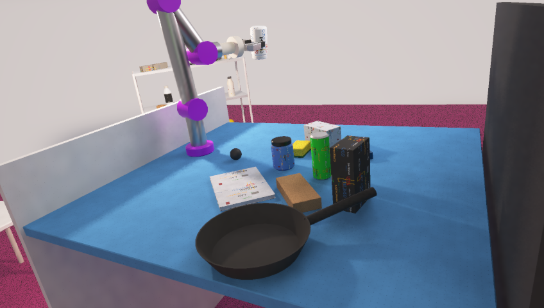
Estimate the distance between the camera and the box @ column 298, row 192. Report lengths in metres.

0.905

The sponge @ column 301, row 148 — depth, in metres?

1.206

Between the box @ column 298, row 192 and the pan @ column 262, row 237, how far is it, in metres?

0.174

How far apart are the sponge @ column 301, row 148 and the surface at column 394, row 174 in real space, point to point, in metres?

0.326

how far past the pan @ column 262, row 237 is the surface at column 394, row 174, depth-wise
Report lengths in metres.

0.231

